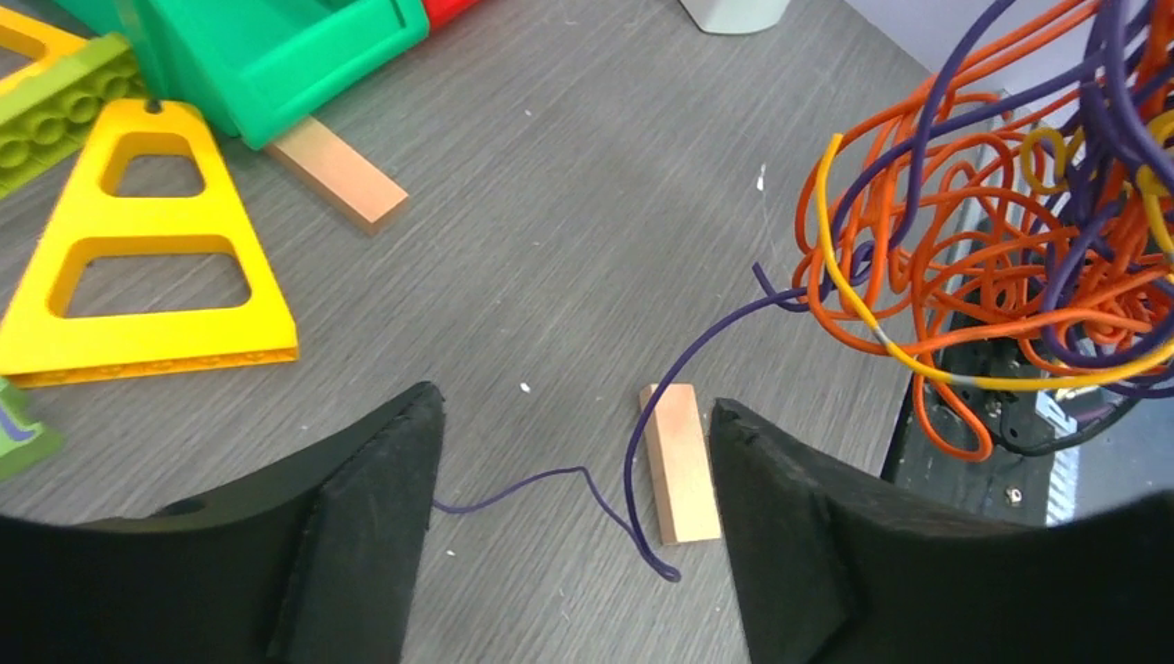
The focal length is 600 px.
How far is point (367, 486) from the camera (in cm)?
9.5
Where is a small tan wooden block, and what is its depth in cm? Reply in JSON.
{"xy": [679, 459], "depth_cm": 28.2}
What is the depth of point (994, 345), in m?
0.407
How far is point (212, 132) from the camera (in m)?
0.280
